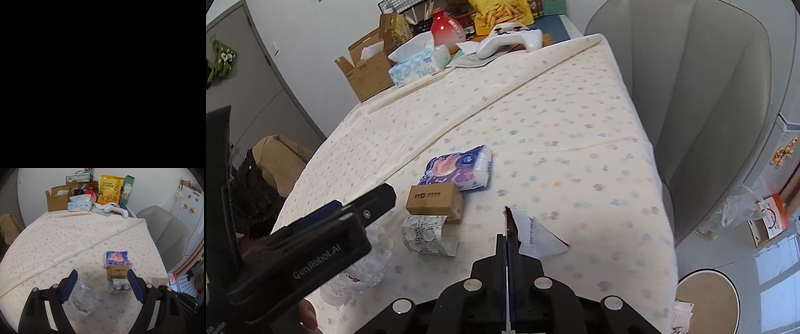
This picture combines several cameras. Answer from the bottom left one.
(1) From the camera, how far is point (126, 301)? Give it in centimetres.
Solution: 14.2 cm.
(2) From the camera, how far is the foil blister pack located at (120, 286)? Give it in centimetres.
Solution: 13.7 cm.
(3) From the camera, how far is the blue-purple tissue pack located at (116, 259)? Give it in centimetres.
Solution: 19.3 cm.
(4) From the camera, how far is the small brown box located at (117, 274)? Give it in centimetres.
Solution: 15.3 cm.
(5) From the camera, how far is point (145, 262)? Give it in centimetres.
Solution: 22.3 cm.
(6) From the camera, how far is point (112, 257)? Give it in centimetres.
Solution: 19.5 cm.
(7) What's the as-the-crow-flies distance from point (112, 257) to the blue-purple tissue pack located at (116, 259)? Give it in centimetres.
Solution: 1.1 cm.
